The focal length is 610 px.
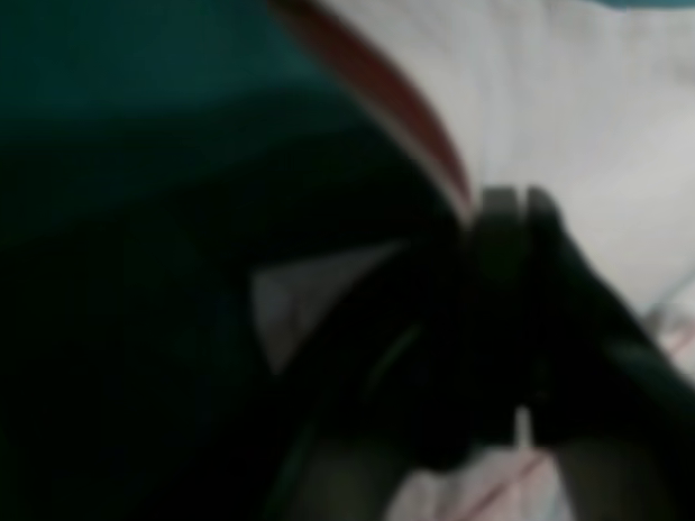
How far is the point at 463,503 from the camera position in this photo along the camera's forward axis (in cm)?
20.3

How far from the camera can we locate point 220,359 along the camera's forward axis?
6.04 inches

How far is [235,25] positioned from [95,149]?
4.2 centimetres

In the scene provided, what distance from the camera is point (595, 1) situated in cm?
22.8

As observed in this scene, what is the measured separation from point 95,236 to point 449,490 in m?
0.130

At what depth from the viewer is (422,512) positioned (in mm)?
193

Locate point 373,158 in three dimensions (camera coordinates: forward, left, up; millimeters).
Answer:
(172, -8, 28)

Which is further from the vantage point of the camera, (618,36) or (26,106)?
(618,36)

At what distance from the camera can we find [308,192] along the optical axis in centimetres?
16.4

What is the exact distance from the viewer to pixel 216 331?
0.152 meters

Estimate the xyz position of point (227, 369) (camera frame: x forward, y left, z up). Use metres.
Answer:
(0.154, 0.027, -0.026)

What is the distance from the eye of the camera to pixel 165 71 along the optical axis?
0.468 feet

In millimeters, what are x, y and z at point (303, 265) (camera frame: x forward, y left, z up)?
(164, 10, -1)

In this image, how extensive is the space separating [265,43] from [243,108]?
0.056ft

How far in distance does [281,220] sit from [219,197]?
0.053 ft

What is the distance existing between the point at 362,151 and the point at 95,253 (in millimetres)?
69

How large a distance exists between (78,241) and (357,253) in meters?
0.065

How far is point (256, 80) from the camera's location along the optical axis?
6.07 inches

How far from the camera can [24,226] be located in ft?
0.428

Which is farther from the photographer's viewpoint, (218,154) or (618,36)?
(618,36)
